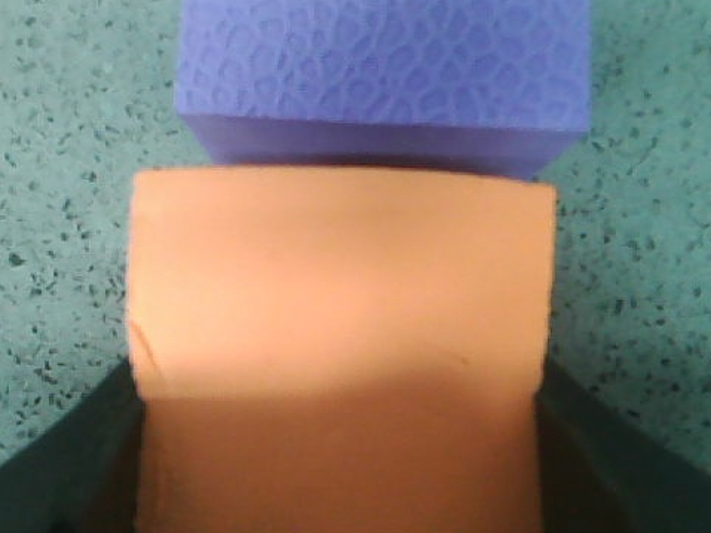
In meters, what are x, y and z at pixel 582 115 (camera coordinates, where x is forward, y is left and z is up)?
(0.104, -0.032, 0.022)

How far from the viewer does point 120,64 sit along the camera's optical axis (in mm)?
167

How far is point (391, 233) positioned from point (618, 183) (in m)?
0.085

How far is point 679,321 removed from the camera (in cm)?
16.0

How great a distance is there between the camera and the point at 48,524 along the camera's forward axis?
7.0 centimetres

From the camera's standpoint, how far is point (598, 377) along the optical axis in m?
0.159

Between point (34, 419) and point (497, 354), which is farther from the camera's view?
point (34, 419)

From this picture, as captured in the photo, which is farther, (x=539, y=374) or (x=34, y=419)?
(x=34, y=419)

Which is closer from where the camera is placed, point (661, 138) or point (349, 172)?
point (349, 172)

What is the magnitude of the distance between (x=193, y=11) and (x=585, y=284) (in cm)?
10.1

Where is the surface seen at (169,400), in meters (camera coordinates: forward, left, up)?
(0.098, 0.025, -0.018)

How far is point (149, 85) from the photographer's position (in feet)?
0.546

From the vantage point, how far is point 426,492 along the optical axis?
0.098 metres

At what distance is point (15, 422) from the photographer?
159mm

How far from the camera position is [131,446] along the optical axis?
9.3cm

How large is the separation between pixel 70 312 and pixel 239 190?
82 mm

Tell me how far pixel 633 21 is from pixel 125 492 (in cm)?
14.6

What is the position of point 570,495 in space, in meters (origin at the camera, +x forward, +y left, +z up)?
(0.090, -0.026, -0.027)

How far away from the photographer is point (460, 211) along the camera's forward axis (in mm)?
99

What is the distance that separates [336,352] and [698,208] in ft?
0.341

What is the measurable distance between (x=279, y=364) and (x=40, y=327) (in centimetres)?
8.7
